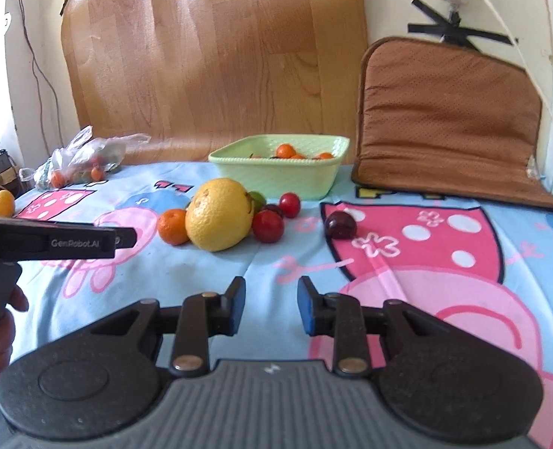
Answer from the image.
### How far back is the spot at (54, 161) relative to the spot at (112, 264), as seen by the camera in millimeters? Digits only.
224

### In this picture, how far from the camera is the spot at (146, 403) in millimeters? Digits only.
41

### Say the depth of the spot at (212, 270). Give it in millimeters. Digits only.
231

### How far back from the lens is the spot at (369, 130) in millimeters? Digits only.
451

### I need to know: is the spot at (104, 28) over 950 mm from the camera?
Nope.

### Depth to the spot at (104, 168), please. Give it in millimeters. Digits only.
510

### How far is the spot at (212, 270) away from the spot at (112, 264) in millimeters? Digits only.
110

